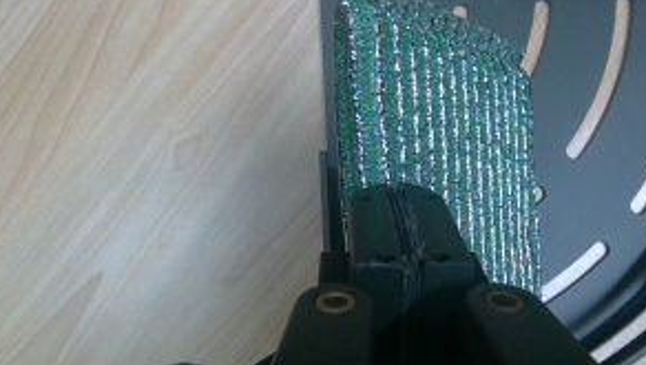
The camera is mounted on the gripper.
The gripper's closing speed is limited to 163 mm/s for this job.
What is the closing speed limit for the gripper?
163 mm/s
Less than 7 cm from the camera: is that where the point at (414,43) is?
nope
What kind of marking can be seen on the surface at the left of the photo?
It has a pale wood-grain pattern.
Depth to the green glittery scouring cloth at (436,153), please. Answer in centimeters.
14.4
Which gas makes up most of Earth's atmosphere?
Nitrogen
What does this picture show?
A black gripper is over a shiny green ridged pad resting on a dark slotted surface, with a light wood-grain surface beside it.
